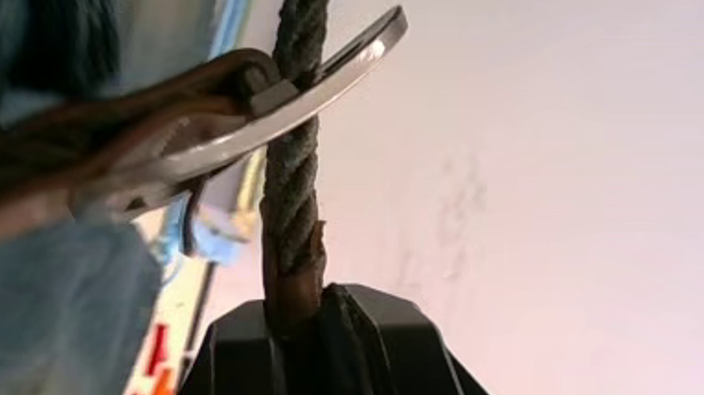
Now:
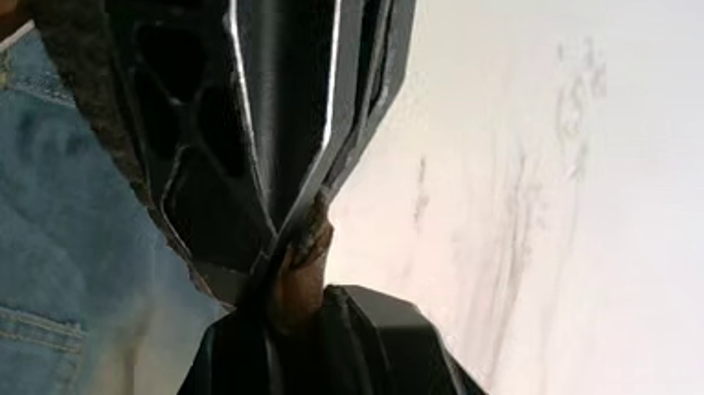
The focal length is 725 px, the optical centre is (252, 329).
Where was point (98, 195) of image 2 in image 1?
[17, 249]
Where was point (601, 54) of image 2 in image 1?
[484, 171]
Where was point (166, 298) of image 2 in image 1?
[65, 356]
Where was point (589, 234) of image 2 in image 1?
[458, 332]
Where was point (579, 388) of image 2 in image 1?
out of view
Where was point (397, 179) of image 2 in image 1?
hidden
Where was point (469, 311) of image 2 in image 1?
hidden
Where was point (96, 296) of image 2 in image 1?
out of view
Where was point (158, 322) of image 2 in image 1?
[54, 379]
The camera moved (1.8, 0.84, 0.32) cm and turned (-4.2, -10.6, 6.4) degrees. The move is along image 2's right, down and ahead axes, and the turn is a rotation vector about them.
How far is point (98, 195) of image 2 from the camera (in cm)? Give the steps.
In image 1: (17, 249)
Lens distortion: small
Corrected for the turn = (17, 249) rotated by (4.2, 10.6, -6.4) degrees = (147, 218)
Disparity in x = 147 - 98 = 49 px
Pixels from centre = 147 - 252 = -105 px
Depth = (focal length × move right - pixels from centre × move ahead) / disparity = (725 × 1.8 - (-105) × 0.32) / 49 = (1305 - (-33.6)) / 49 = 1338.6 / 49 = 27.3 cm
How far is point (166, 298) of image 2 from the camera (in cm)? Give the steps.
In image 1: (65, 356)
Lens distortion: small
Corrected for the turn = (65, 356) rotated by (4.2, 10.6, -6.4) degrees = (204, 315)
Disparity in x = 204 - 166 = 38 px
Pixels from centre = 204 - 252 = -48 px
Depth = (focal length × move right - pixels from centre × move ahead) / disparity = (725 × 1.8 - (-48) × 0.32) / 38 = (1305 - (-15.36)) / 38 = 1320.36 / 38 = 34.7 cm
